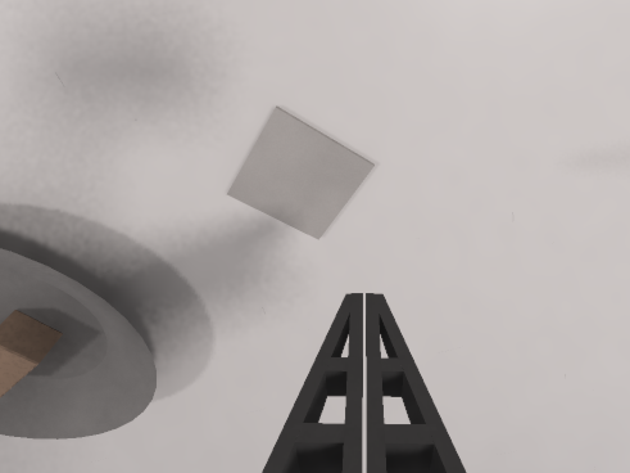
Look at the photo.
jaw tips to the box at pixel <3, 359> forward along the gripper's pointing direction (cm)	5
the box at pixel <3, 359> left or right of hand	left
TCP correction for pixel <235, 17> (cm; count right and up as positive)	-5, +7
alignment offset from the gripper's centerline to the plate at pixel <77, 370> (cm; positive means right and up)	-19, -14
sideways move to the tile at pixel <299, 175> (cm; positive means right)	-3
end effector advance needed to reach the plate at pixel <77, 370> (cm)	7
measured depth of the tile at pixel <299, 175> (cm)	18
